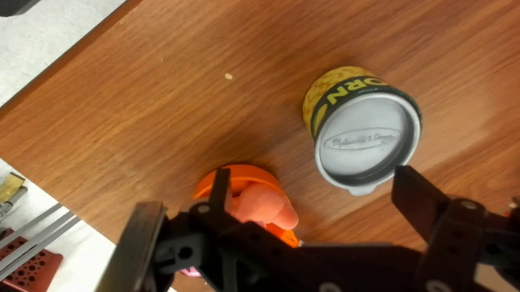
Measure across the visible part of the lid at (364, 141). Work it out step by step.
Real size ≈ 6.5 cm
Opposite edges: (326, 178), (408, 101)
Apparent size = √((408 - 326)² + (178 - 101)²) = 112 px
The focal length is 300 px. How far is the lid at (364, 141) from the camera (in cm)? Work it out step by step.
Depth = focal length × real size / apparent size = 300 × 6.5 / 112 = 17.4 cm
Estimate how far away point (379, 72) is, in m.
0.222
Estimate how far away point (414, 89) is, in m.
0.230
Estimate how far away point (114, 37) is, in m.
0.200
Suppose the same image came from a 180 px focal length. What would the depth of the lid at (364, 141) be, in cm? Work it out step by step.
Depth = focal length × real size / apparent size = 180 × 6.5 / 112 = 10.4 cm
